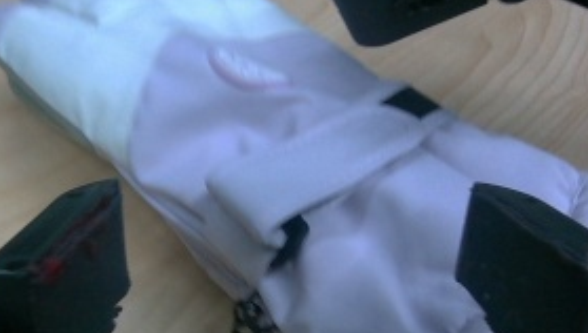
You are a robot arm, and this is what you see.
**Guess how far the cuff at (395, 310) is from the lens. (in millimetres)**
About 119 millimetres

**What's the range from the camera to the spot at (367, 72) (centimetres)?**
About 18.2 centimetres

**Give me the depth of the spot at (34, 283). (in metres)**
About 0.062 metres

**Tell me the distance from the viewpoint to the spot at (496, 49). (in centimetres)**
About 31.3 centimetres

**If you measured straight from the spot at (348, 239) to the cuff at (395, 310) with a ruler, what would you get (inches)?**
About 0.9 inches

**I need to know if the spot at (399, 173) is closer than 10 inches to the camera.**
Yes

